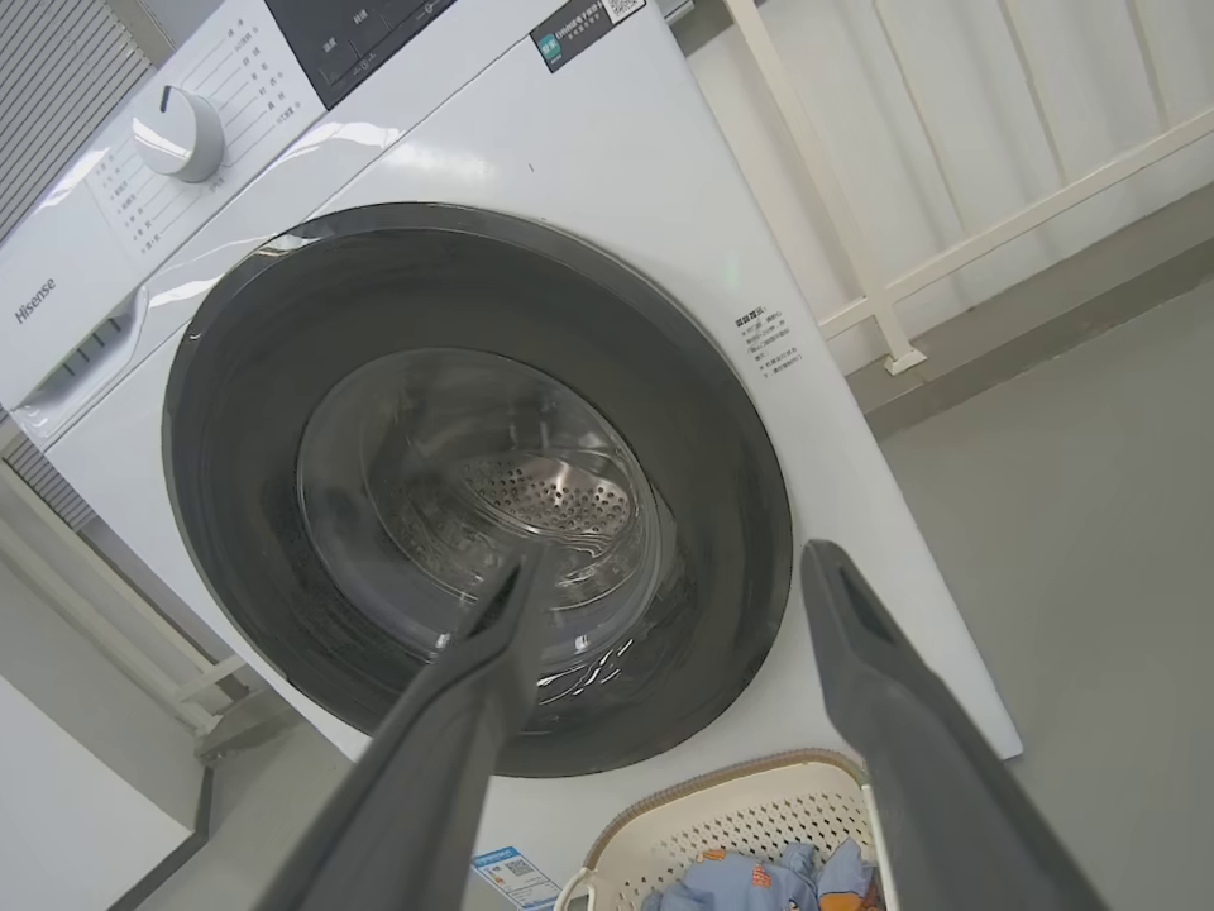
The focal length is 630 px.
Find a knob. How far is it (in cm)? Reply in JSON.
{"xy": [173, 128], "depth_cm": 37.6}
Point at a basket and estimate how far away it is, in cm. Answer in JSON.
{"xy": [787, 799], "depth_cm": 56.6}
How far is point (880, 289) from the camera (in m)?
1.184
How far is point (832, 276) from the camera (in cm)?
121.8
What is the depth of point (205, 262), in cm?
41.7
